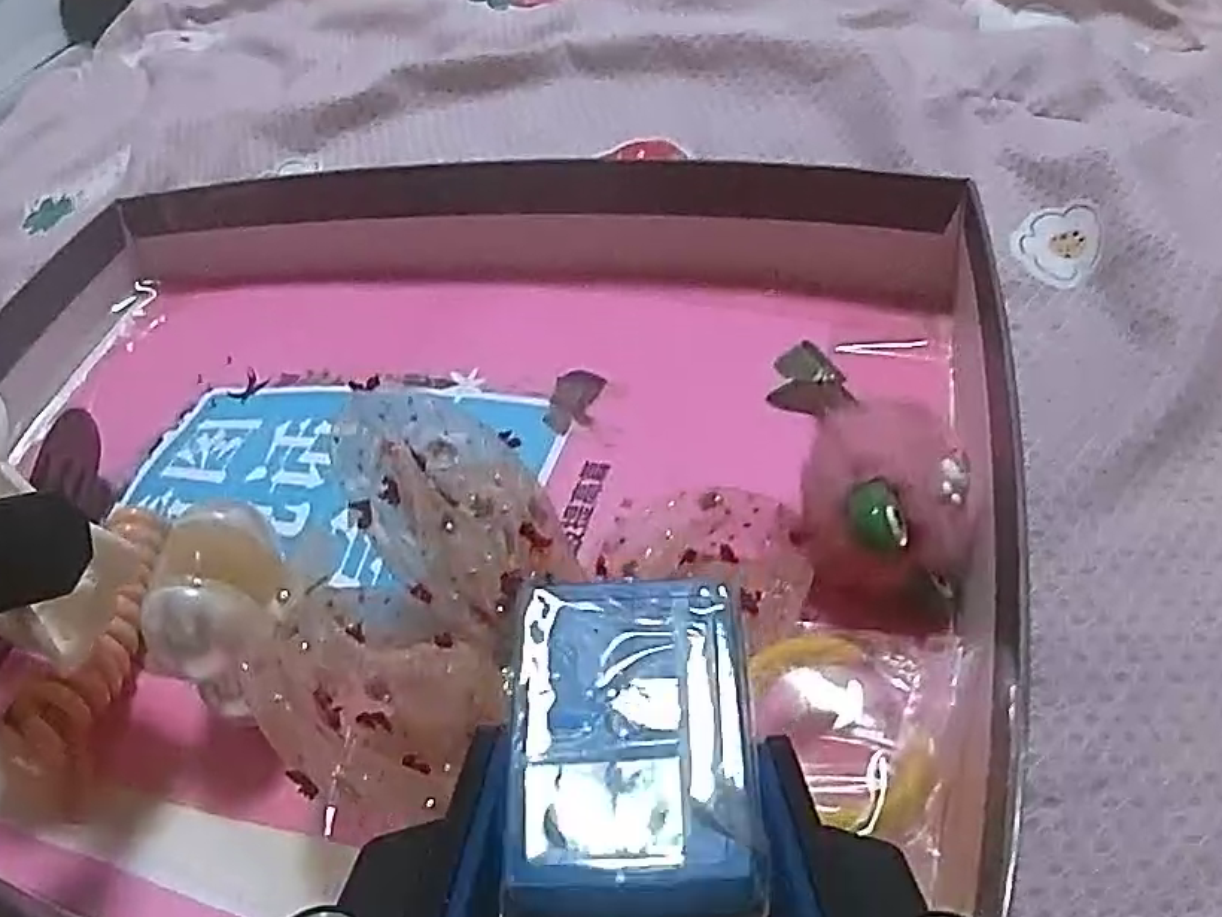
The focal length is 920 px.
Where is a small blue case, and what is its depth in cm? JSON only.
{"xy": [634, 737], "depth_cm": 10.8}
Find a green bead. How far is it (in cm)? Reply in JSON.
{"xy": [887, 506], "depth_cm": 16.3}
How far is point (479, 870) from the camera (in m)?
0.091
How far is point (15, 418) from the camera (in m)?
0.264
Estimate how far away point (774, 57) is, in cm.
32.3
